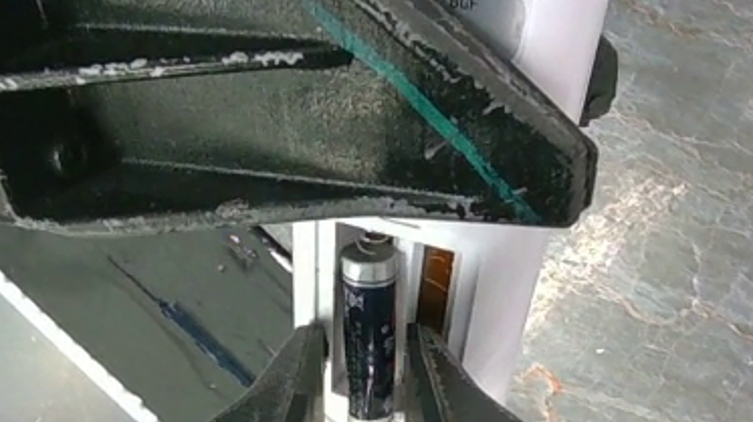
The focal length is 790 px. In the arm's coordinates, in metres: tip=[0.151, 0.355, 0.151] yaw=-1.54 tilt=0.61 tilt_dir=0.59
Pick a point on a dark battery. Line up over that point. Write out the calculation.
Dark battery: pixel (372, 293)
Spot straight below the gripper: (362, 340)
Gap right in the image ≈ 0.005 m
Gap up in the image ≈ 0.015 m
Image right, in the arm's axes = (cos(yaw), sin(yaw)) = (cos(-1.54), sin(-1.54)) = (0.031, -1.000)
Image up, in the arm's axes = (-sin(yaw), cos(yaw)) = (1.000, 0.031)
Move = gap right × image right + gap up × image up = 0.005 × (0.031, -1.000) + 0.015 × (1.000, 0.031) = (0.015, -0.005) m
Goal = tip + move = (0.151, 0.355) + (0.015, -0.005) = (0.166, 0.350) m
Distance to move = √(0.015² + (-0.005)²) = 0.016 m
Lined up already (within 0.02 m)? 0.016 < 0.02, so yes
